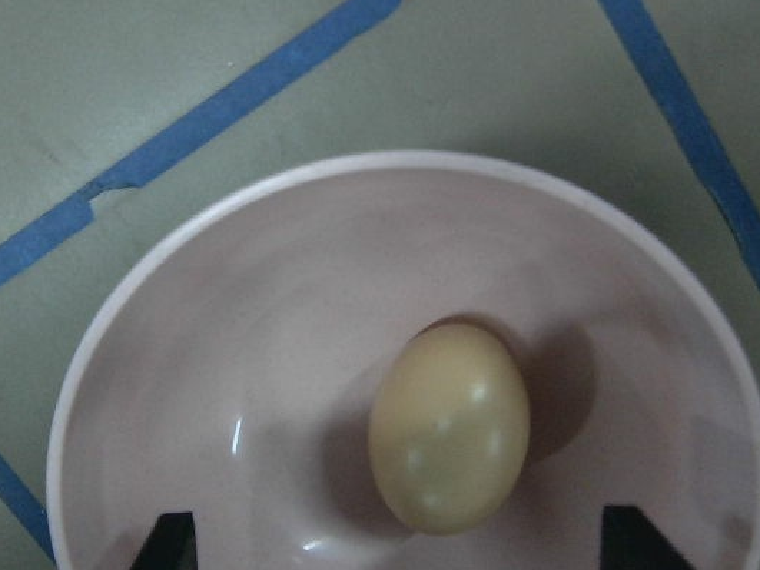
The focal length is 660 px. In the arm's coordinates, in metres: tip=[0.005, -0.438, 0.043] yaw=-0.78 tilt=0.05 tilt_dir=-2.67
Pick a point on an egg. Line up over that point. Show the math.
Egg: pixel (447, 437)
Where the gripper would land: (390, 500)
Gap right in the image ~ 0.015 m
Gap up in the image ~ 0.018 m
Image right, in the arm's axes = (cos(yaw), sin(yaw)) = (cos(-0.78), sin(-0.78)) = (0.711, -0.703)
Image up, in the arm's axes = (-sin(yaw), cos(yaw)) = (0.703, 0.711)
Move = gap right * image right + gap up * image up = 0.015 * (0.711, -0.703) + 0.018 * (0.703, 0.711) = (0.023, 0.002) m
Goal = tip + move = (0.005, -0.438) + (0.023, 0.002) = (0.028, -0.436) m
Length of the move = sqrt(0.023**2 + 0.002**2) = 0.023 m
Lined up already (within 0.02 m)? 0.023 >= 0.02, so no
